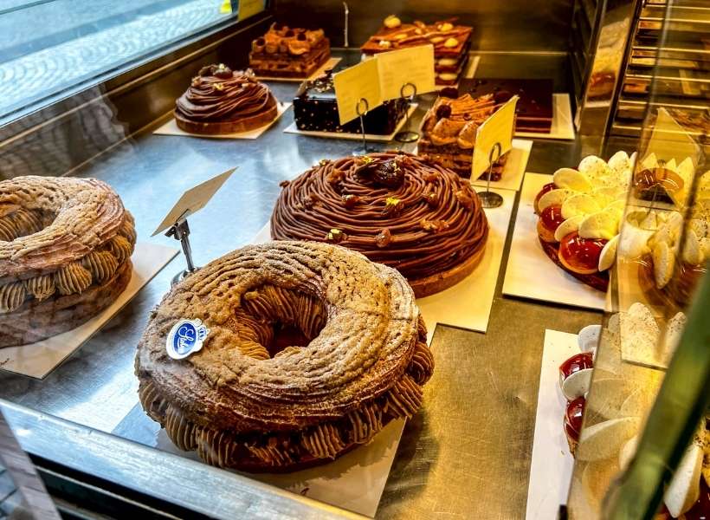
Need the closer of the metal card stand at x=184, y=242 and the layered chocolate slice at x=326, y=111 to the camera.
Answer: The metal card stand
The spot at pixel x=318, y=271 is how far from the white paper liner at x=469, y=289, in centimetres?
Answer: ~18.2 centimeters
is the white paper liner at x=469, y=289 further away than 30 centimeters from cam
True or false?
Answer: True
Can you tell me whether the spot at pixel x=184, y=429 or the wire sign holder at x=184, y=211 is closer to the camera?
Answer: The spot at pixel x=184, y=429
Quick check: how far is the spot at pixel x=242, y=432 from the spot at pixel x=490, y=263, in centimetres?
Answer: ~32.8 centimeters
